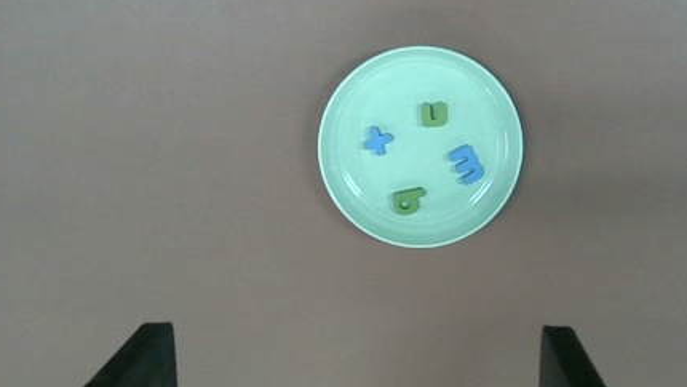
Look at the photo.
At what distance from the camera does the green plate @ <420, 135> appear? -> About 62.3 cm
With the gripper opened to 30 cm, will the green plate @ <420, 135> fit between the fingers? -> Yes
